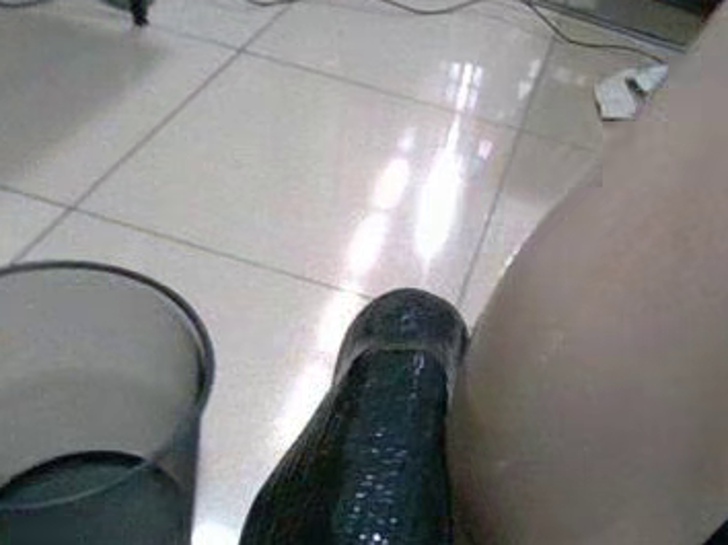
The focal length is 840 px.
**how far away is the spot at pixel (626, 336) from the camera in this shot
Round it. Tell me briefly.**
I'd estimate 5 cm.

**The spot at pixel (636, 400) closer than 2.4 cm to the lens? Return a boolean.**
False

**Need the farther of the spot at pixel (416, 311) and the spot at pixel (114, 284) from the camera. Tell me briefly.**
I'd go with the spot at pixel (114, 284).

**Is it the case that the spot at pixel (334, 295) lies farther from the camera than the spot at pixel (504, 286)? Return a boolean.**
True

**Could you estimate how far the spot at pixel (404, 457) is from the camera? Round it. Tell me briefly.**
Roughly 6 cm.

